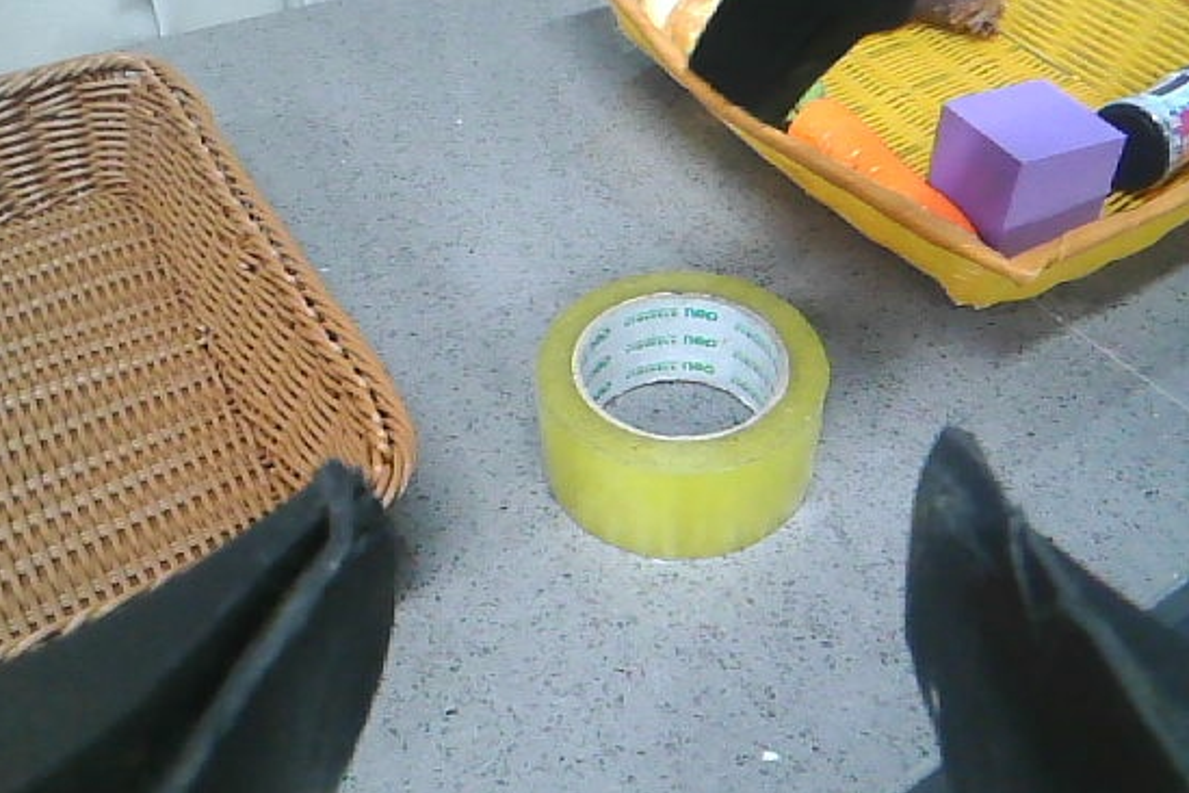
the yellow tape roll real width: 0.100m
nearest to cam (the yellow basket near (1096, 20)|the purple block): the purple block
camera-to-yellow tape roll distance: 0.367m
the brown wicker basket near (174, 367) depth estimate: 0.439m
